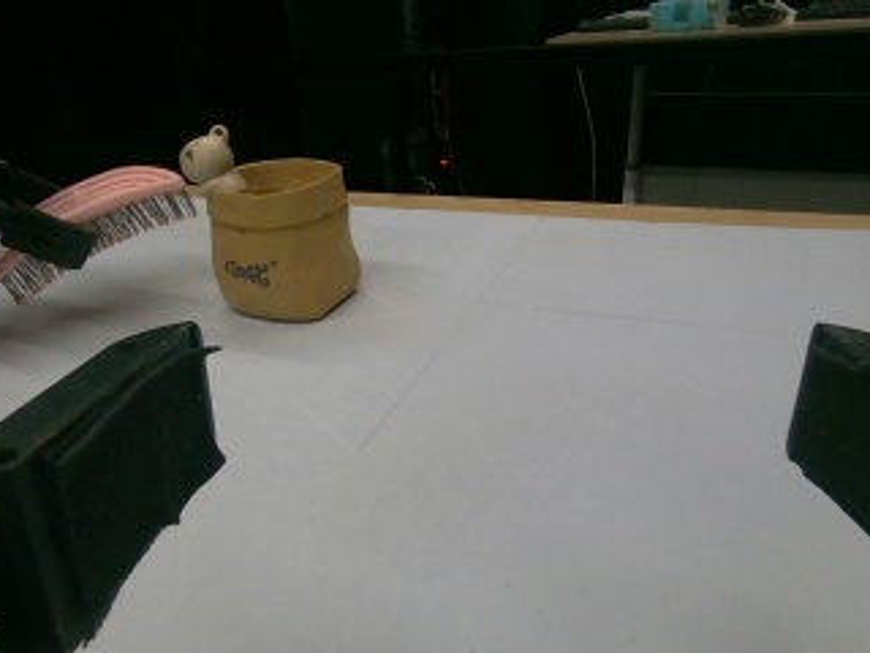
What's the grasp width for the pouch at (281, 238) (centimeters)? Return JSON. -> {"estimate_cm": 7.6}
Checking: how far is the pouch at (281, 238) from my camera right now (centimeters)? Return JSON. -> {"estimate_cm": 31.1}
